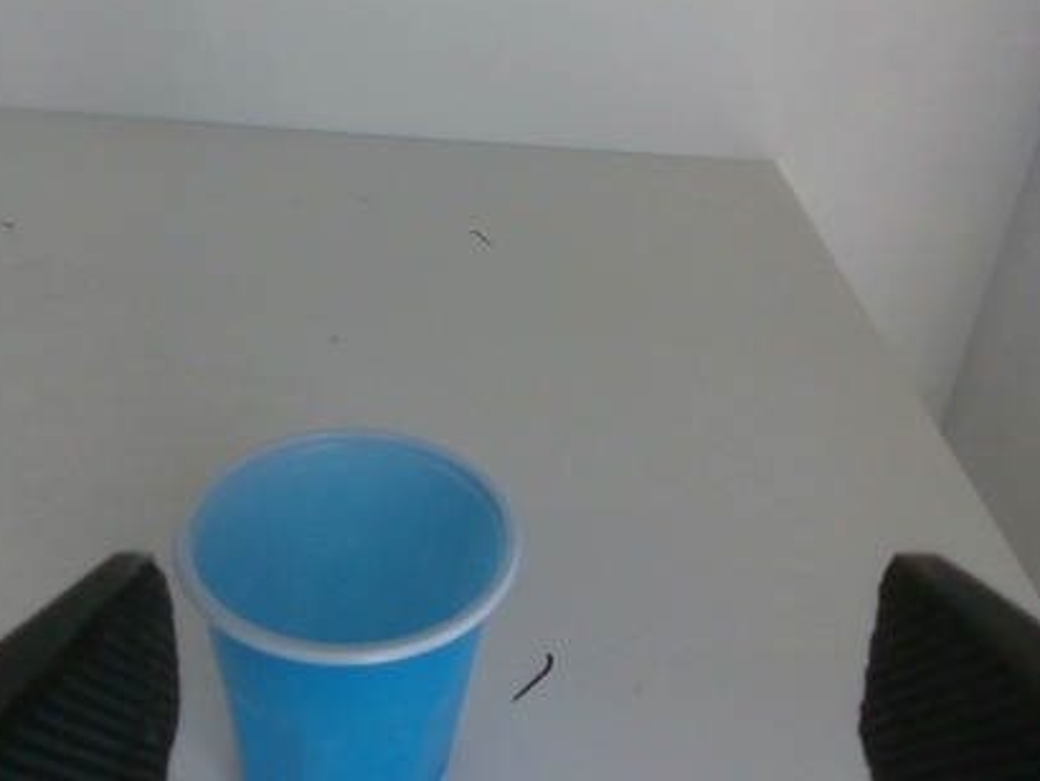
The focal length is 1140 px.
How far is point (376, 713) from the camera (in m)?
0.227
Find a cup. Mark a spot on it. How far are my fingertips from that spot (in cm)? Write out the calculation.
Where the fingertips would meet: at (523, 639), depth: about 11.9 cm
Cup: at (348, 543), depth: about 27.9 cm
Forward = object depth - fingertip depth = 27.9 - 11.9 = 16.0 cm
Right of the fingertips: about -3.3 cm
Down from the fingertips: about 2.0 cm
Total distance = sqrt(forward^2 + right^2 + down^2) = sqrt(16.0^2 + (-3.3)^2 + 2.0^2) = 16.5 cm
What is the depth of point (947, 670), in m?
0.101
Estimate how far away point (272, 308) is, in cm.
46.6
